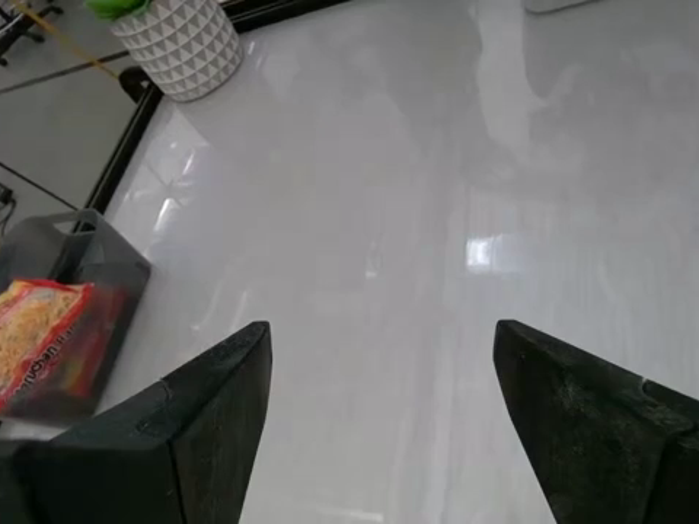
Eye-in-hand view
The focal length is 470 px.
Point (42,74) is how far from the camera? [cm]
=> 346.8 centimeters
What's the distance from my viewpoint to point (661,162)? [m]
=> 0.335 meters
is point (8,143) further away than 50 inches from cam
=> yep
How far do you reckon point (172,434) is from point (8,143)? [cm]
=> 390.9 centimeters
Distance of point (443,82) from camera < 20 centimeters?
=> nope
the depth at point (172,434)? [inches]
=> 2.3 inches
